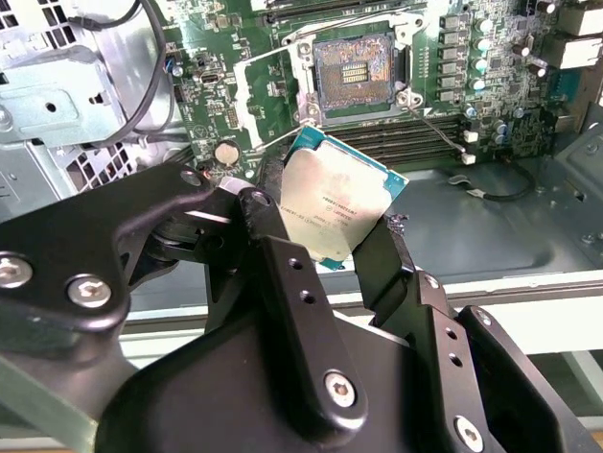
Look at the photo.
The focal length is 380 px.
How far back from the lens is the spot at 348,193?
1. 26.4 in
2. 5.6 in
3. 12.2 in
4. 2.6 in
2
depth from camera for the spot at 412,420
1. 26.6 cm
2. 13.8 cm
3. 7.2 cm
3
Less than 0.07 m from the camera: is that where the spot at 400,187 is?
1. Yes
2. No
2
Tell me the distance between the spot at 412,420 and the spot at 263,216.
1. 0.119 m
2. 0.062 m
2
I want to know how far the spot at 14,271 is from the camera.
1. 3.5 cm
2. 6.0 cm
2
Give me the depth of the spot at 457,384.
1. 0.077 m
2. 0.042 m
1
